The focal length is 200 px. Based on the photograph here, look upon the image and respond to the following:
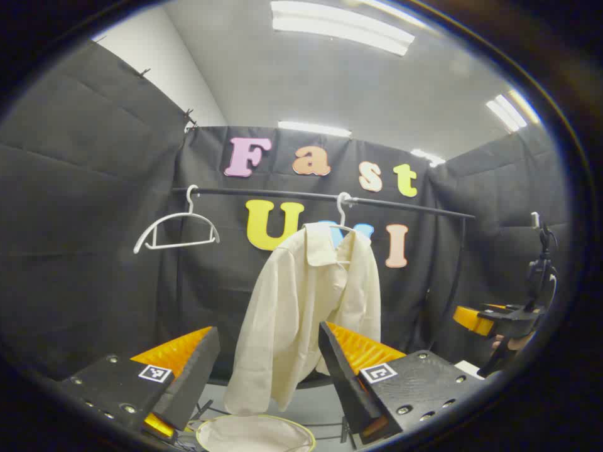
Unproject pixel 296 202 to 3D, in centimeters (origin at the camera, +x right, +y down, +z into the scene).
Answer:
(-2.6, -16.0, 119.6)

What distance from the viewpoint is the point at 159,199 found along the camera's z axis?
3.201 feet

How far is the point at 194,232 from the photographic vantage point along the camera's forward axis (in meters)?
1.054

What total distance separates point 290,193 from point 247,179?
0.749 meters

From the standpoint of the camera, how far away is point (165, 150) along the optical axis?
0.974 metres

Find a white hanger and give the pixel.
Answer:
[342, 210]

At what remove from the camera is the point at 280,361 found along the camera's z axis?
396mm

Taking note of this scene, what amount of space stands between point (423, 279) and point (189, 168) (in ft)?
6.085

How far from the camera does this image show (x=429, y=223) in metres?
1.282

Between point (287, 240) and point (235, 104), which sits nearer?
point (287, 240)

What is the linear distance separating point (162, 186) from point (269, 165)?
0.696 meters

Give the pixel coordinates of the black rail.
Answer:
(400,205)

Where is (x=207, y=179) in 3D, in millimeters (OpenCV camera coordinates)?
(-588, -346, 1146)

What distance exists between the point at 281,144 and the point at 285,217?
572 millimetres

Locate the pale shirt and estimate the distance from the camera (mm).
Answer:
(305, 314), 421 mm

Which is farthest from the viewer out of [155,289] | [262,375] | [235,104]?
[235,104]

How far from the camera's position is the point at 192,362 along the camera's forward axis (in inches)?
3.11

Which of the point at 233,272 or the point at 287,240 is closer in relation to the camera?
the point at 287,240

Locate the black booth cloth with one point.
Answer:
[73, 207]

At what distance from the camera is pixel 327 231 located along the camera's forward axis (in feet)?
1.537

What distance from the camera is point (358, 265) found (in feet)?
1.837
